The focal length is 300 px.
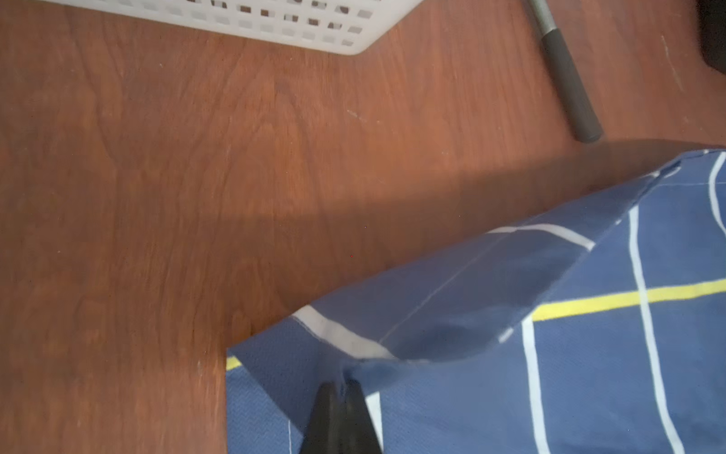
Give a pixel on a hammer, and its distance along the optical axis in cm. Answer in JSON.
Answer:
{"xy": [567, 78], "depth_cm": 22.7}

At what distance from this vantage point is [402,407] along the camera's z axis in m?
0.17

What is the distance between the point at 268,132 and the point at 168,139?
4.9cm

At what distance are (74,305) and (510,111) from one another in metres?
0.27

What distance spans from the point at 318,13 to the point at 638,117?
279 mm

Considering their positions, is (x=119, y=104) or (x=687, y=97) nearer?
(x=119, y=104)

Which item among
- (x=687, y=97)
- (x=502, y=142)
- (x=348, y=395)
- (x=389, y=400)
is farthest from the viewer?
(x=687, y=97)

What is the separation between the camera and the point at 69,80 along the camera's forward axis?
0.13 meters

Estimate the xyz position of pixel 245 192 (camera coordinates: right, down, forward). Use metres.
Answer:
(-0.062, -0.017, 0.154)

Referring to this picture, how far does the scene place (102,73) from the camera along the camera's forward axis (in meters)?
0.14

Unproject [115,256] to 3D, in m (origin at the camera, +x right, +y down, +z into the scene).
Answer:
(-0.113, 0.012, 0.132)

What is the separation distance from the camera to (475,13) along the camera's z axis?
0.725ft

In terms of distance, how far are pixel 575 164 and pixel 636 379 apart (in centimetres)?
14.0

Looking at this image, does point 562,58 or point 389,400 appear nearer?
point 389,400

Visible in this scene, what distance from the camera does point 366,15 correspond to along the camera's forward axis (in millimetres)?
132

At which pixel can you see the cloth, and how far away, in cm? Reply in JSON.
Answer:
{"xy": [618, 361], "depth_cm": 21.4}

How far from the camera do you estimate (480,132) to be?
209 millimetres

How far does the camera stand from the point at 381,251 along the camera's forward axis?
0.18 m

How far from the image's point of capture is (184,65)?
149 millimetres
